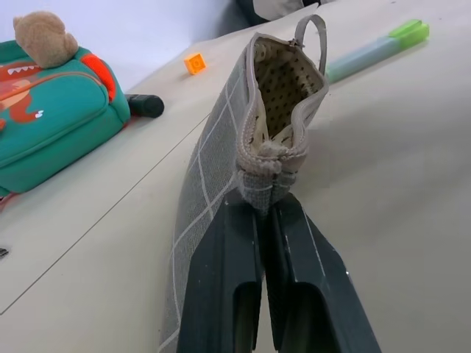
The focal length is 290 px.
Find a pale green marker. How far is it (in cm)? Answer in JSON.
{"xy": [413, 32], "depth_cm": 27.5}
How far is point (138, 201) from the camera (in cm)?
28.3
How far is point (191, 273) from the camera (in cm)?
6.3
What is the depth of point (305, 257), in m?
0.063
